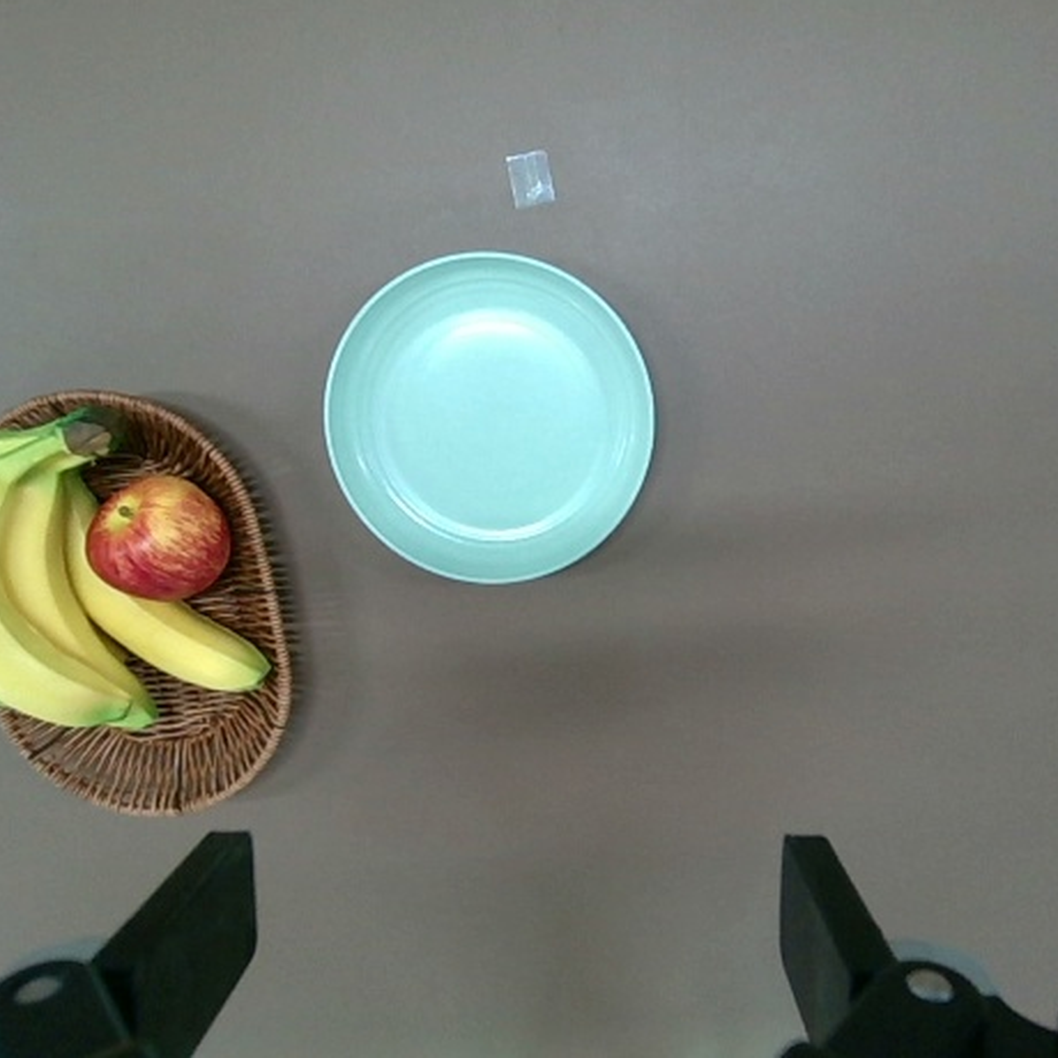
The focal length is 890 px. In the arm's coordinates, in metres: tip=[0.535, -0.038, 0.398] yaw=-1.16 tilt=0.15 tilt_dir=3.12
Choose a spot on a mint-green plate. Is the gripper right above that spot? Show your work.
Mint-green plate: pixel (491, 415)
Spot straight below the gripper: (600, 476)
Gap right in the image ≈ -0.067 m
Gap up in the image ≈ 0.037 m
Image right, in the arm's axes = (cos(yaw), sin(yaw)) = (cos(-1.16), sin(-1.16)) = (0.399, -0.917)
Image up, in the arm's axes = (-sin(yaw), cos(yaw)) = (0.917, 0.399)
Move = gap right × image right + gap up × image up = -0.067 × (0.399, -0.917) + 0.037 × (0.917, 0.399) = (0.007, 0.076) m
Goal = tip + move = (0.535, -0.038) + (0.007, 0.076) = (0.542, 0.038) m
Length of the move = √(0.007² + 0.076²) = 0.076 m
Lined up (within 0.02 m)? 0.076 ≥ 0.02, so no
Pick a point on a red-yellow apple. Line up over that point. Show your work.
Red-yellow apple: pixel (157, 539)
Spot straight below the gripper: (600, 476)
Gap right in the image ≈ -0.251 m
Gap up in the image ≈ -0.025 m
Image right, in the arm's axes = (cos(yaw), sin(yaw)) = (cos(-1.16), sin(-1.16)) = (0.399, -0.917)
Image up, in the arm's axes = (-sin(yaw), cos(yaw)) = (0.917, 0.399)
Move = gap right × image right + gap up × image up = -0.251 × (0.399, -0.917) + (-0.025) × (0.917, 0.399) = (-0.123, 0.220) m
Goal = tip + move = (0.535, -0.038) + (-0.123, 0.220) = (0.412, 0.182) m
Length of the move = √((-0.123)² + 0.220²) = 0.252 m
Already lined up (within 0.02 m)? 0.252 ≥ 0.02, so no
